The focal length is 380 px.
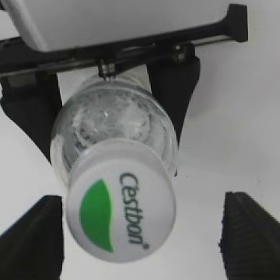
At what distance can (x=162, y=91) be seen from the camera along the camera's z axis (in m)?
0.20

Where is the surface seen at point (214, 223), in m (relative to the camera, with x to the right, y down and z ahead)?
(0.058, 0.065, 0.297)

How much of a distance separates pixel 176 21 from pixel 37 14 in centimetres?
4.2

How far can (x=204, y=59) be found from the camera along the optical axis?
0.906 feet

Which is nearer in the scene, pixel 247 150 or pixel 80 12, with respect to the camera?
pixel 80 12

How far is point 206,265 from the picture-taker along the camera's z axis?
0.30 meters

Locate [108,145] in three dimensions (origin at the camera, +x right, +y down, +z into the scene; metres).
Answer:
(-0.009, 0.002, 0.115)

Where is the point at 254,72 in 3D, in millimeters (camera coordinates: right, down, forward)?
(84, -50, 278)

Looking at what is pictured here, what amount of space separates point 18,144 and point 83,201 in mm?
191

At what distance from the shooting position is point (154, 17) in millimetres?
118

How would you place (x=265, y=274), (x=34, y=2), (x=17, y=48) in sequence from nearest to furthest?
(x=265, y=274), (x=34, y=2), (x=17, y=48)

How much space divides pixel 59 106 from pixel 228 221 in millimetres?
129

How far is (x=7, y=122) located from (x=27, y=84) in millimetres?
92

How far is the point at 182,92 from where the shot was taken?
199 mm

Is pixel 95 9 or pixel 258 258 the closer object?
pixel 258 258

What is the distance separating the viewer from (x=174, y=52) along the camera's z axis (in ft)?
0.64

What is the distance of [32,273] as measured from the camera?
0.299 ft

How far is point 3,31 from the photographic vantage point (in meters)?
0.26

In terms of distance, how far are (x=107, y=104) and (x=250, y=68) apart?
0.514ft

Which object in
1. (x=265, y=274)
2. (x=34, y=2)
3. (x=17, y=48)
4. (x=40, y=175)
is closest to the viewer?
(x=265, y=274)

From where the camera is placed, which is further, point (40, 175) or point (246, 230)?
point (40, 175)

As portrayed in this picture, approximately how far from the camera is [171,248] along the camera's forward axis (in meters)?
0.30

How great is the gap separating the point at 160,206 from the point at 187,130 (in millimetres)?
181
